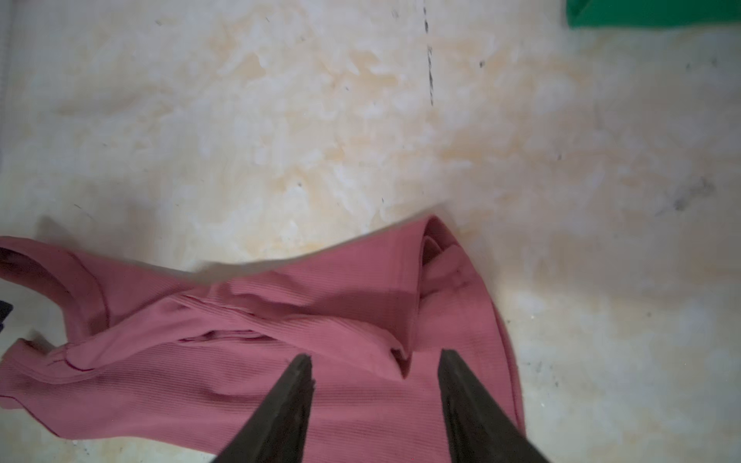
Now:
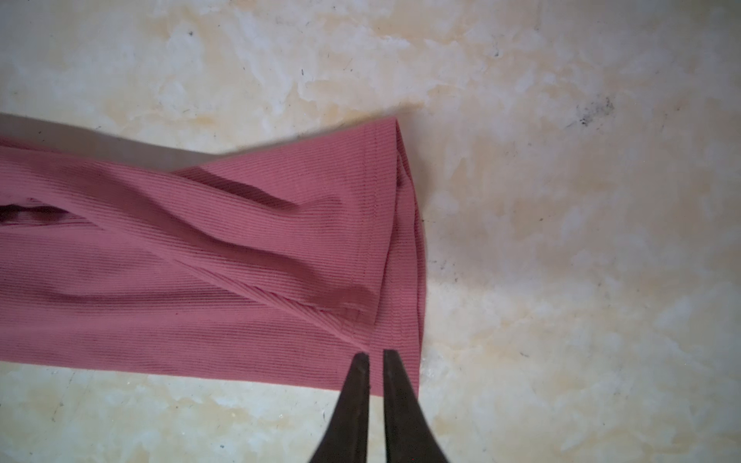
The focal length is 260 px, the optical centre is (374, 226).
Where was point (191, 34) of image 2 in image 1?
[300, 184]
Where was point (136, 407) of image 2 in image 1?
out of view
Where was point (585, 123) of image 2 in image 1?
[679, 208]
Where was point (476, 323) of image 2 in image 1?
[591, 435]
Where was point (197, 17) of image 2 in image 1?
[303, 173]
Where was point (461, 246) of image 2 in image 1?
[556, 347]
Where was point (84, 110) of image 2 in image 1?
[232, 248]
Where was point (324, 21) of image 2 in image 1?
[396, 158]
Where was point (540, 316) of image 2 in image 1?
[675, 430]
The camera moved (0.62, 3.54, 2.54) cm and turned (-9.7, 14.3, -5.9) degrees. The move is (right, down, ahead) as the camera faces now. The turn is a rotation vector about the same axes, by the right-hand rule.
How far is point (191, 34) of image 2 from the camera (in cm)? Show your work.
In image 1: (300, 184)
Lens distortion: small, but non-square pixels can throw off triangulation
Depth by eye: about 15.7 cm
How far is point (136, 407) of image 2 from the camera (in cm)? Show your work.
In image 1: out of view, so can't triangulate
Depth by eye: about 17.4 cm
